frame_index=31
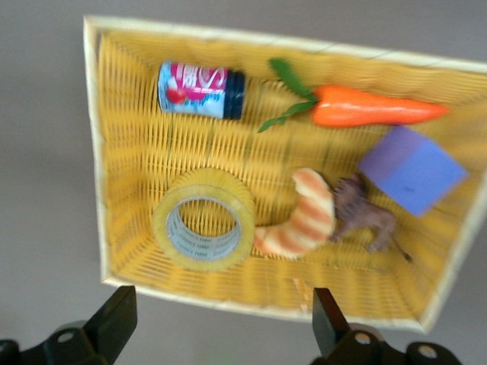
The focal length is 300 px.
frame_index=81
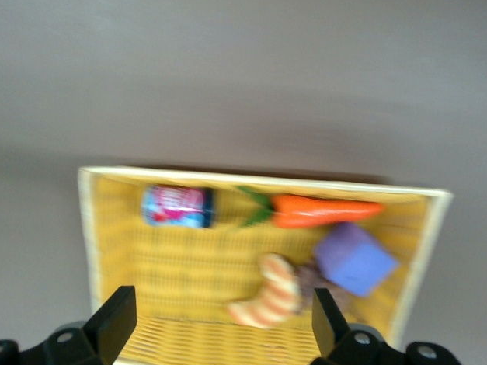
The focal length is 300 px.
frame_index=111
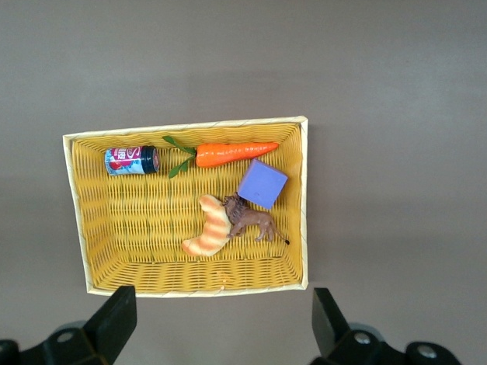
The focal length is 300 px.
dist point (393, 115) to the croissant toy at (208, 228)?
15.0 in
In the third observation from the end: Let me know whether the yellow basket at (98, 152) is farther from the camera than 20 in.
nope
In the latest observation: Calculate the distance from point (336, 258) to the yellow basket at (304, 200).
6.4 in
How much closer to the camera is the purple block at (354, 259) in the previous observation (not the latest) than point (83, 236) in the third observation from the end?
2.1 in
